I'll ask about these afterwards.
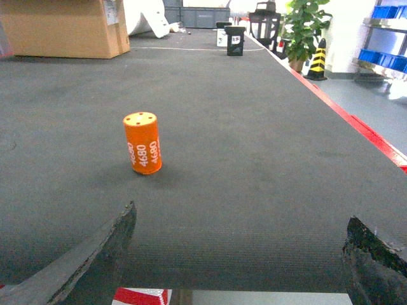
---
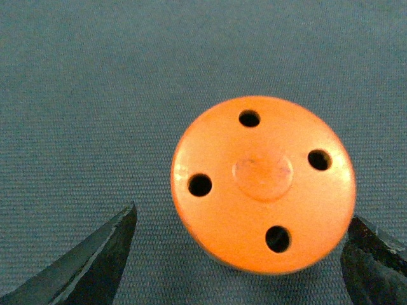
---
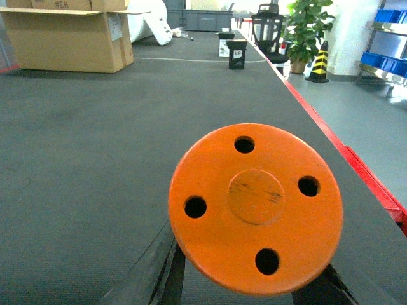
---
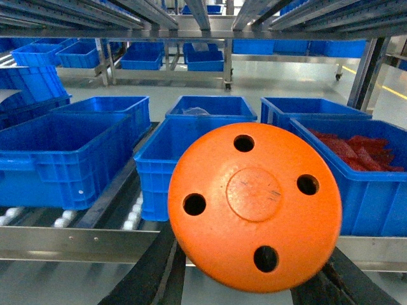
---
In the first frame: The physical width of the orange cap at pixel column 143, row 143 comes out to 0.04 meters.
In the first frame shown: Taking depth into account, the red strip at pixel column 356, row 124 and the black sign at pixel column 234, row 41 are 0.84 meters apart.
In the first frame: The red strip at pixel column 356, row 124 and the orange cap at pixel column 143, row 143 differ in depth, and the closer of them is the orange cap.
